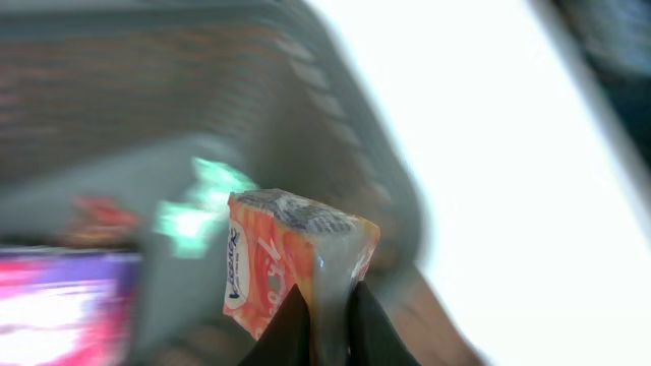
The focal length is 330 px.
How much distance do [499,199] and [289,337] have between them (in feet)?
1.733

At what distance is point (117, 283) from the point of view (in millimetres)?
336

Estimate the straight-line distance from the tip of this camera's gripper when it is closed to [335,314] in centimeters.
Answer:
1.8

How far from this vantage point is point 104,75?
27.0 cm

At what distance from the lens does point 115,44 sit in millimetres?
249

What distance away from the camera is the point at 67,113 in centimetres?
28.6

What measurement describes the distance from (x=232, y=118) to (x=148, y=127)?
0.323 feet

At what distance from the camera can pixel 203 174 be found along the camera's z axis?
0.452m

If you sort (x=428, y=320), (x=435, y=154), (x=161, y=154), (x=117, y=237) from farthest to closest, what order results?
(x=428, y=320)
(x=435, y=154)
(x=161, y=154)
(x=117, y=237)

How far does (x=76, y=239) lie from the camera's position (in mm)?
355

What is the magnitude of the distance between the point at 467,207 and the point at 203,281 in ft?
1.393

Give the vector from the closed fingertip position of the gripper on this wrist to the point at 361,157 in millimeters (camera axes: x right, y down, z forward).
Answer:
(34, -60, 233)

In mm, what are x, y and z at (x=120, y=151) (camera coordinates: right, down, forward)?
(-248, -38, 391)

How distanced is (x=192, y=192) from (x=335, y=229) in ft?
1.292

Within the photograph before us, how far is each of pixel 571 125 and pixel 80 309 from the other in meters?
0.628

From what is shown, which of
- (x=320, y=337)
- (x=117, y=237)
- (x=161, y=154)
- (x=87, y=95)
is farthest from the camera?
(x=161, y=154)

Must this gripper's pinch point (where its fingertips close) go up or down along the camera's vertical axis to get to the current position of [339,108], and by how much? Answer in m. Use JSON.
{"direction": "up", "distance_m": 0.107}

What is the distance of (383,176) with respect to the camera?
320mm

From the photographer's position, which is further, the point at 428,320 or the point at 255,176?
the point at 428,320

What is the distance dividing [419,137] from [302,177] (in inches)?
10.13

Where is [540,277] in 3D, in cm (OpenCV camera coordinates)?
(33.9, 15.0, 52.3)

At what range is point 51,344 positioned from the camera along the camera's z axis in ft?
0.950

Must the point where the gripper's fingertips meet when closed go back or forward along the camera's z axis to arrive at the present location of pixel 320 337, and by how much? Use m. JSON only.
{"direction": "back", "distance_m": 0.019}

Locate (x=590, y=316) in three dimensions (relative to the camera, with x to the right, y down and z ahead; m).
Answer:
(0.399, 0.203, 0.498)

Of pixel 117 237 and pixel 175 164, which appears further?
pixel 175 164

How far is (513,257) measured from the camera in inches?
21.27

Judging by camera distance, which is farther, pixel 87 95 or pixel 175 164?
pixel 175 164
